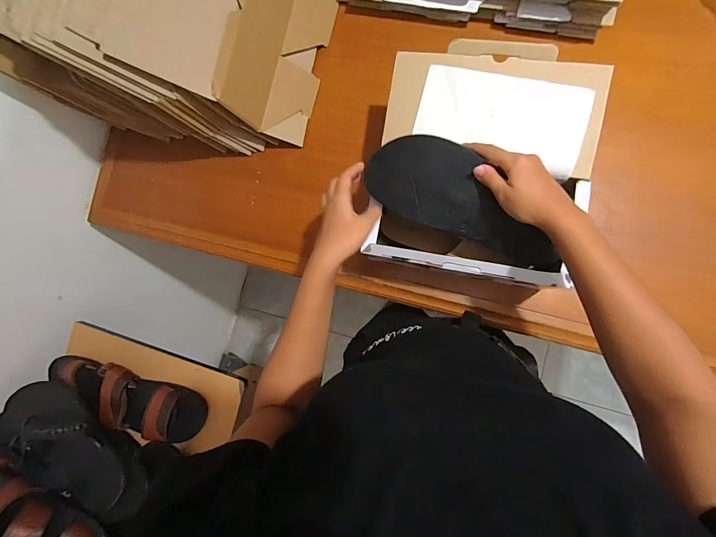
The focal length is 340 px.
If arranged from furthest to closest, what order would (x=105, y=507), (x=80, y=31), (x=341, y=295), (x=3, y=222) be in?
(x=341, y=295) → (x=3, y=222) → (x=105, y=507) → (x=80, y=31)

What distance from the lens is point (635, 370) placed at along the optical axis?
1.023 ft

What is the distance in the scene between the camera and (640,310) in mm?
315

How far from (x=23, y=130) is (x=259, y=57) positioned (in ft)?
1.432

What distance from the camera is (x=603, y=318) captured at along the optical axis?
0.335 m

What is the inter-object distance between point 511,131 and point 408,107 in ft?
0.470

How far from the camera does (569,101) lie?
1.429 feet

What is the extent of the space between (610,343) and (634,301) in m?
0.047

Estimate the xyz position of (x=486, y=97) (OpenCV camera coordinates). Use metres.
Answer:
(0.175, -0.233, 0.456)

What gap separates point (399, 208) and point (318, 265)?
144mm

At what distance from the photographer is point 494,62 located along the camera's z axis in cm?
45.5

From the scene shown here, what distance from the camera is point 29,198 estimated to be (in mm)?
632

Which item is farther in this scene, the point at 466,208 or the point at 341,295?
the point at 341,295

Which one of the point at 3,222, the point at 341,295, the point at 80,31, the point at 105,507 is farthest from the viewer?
the point at 341,295

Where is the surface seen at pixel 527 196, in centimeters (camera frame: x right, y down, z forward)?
(18.4, -7.8, 36.4)

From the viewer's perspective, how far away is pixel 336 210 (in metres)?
0.399

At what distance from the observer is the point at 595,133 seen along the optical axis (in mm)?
432

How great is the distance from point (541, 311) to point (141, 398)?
73.8 cm

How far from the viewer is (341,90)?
0.617 meters

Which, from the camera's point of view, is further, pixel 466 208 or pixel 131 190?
pixel 131 190

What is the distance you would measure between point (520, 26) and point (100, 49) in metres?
0.624

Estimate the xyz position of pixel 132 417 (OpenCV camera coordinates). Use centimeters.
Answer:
(-42.9, 28.4, 63.8)

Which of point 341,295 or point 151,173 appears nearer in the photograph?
point 151,173
